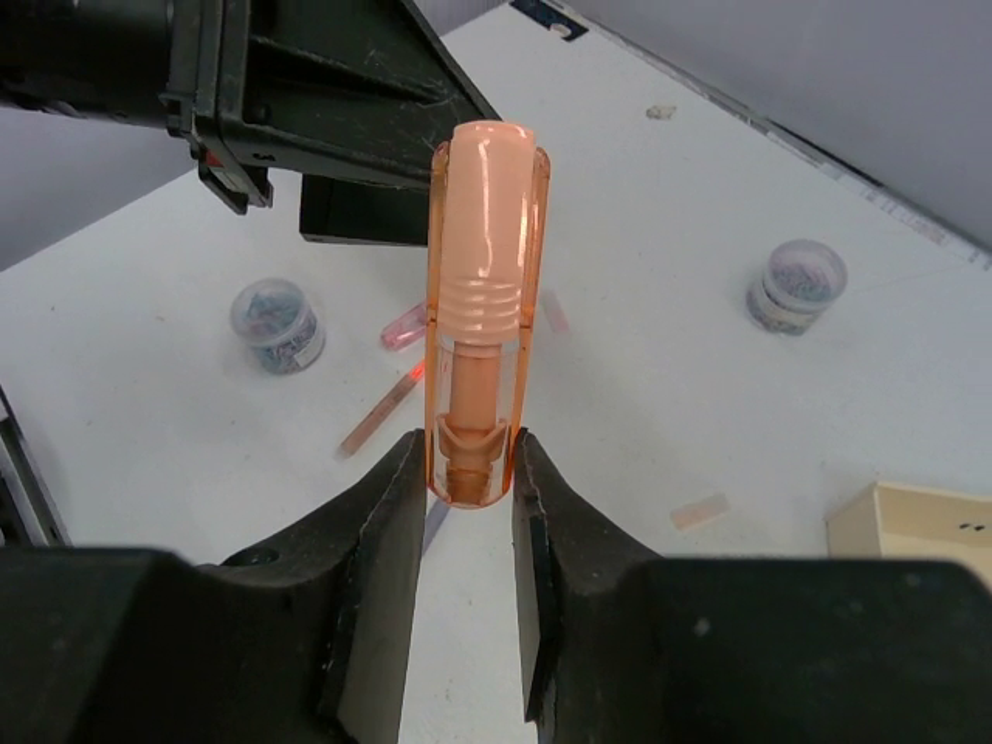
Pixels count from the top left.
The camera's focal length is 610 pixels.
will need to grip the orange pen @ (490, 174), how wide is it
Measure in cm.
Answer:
2.4 cm
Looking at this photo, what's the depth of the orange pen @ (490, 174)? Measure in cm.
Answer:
12.8 cm
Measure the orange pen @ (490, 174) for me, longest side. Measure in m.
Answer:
0.085 m
